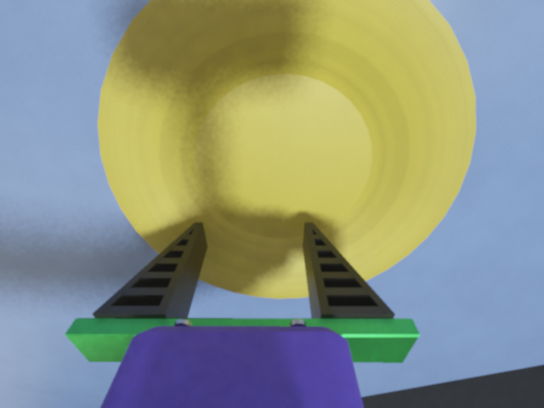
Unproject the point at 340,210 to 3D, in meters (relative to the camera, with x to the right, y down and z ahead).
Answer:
(0.036, 0.003, 0.132)

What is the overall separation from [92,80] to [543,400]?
38.1 centimetres

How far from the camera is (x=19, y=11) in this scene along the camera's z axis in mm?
92

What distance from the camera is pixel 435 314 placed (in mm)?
186

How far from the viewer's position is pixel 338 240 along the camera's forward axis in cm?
13.7

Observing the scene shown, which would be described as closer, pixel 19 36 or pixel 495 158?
pixel 19 36

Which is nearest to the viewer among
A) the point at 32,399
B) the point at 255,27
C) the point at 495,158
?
the point at 255,27

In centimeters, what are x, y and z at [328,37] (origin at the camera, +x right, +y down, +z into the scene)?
(1.9, -5.6, 8.5)

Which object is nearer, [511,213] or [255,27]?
[255,27]

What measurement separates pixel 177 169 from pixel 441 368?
28.3cm

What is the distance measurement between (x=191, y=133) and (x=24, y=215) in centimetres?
11.7

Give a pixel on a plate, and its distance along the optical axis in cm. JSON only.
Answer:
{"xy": [286, 131], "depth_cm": 11.0}

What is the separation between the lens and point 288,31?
0.084m

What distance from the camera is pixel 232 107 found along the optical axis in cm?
10.5

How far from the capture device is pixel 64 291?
0.179 metres

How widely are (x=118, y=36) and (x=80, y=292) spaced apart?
0.563ft

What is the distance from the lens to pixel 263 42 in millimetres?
87

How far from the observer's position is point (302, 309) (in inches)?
7.31
